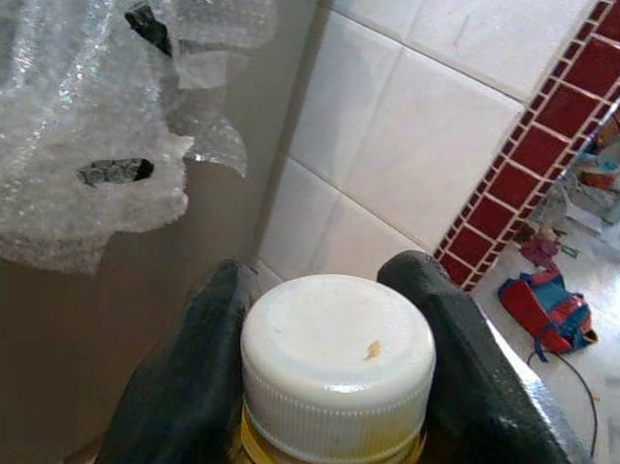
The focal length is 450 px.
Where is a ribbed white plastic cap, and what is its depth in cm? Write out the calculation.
Position in the image: (337, 348)
Edges: (244, 371), (432, 371)
Size in the image = 432 - 244 = 188 px
Actual size ~ 2.6 cm
Depth = focal length * actual size / size in the image = 450 * 2.6 / 188 = 6.2 cm
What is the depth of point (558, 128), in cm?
46.5
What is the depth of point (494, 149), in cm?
51.7
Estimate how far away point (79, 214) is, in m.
0.295
